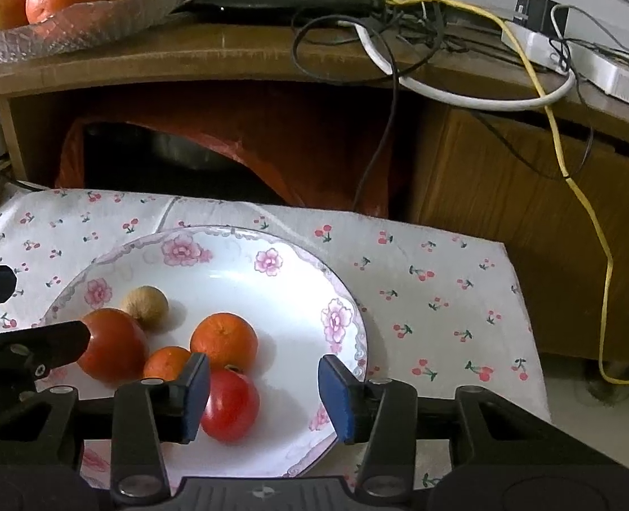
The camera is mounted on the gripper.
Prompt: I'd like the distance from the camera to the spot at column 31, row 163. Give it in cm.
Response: Roughly 35 centimetres from the viewpoint.

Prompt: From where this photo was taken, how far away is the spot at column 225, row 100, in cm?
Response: Depth: 39 centimetres.

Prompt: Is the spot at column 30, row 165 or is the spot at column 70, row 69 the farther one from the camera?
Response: the spot at column 30, row 165

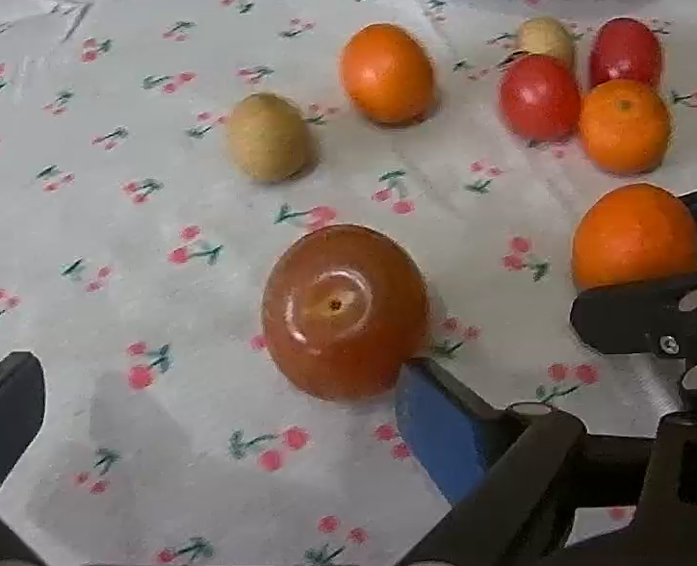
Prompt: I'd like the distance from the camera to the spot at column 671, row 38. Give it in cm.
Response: Roughly 27 centimetres from the viewpoint.

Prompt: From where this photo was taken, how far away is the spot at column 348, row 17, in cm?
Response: Depth: 28 centimetres.

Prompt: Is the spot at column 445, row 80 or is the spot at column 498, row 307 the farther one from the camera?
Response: the spot at column 445, row 80

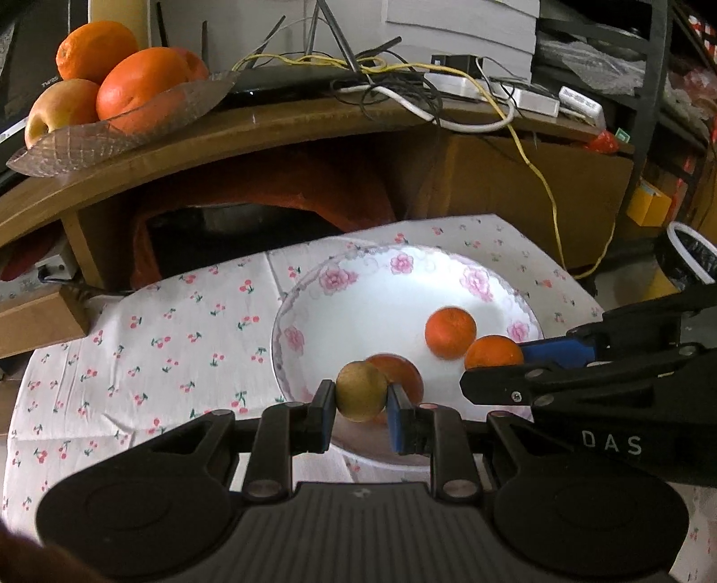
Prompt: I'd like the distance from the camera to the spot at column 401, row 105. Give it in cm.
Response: Roughly 28 centimetres from the viewpoint.

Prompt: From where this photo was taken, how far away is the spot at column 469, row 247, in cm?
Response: Depth: 33 centimetres.

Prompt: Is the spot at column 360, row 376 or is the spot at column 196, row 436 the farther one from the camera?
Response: the spot at column 360, row 376

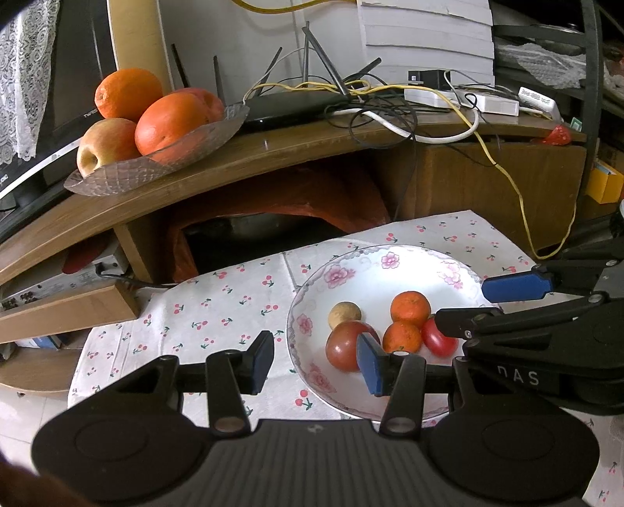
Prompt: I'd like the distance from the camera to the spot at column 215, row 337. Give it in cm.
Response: Roughly 28 centimetres from the viewpoint.

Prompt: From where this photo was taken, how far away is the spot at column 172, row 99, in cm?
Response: Depth: 22 centimetres.

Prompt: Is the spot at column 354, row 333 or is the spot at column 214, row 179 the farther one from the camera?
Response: the spot at column 214, row 179

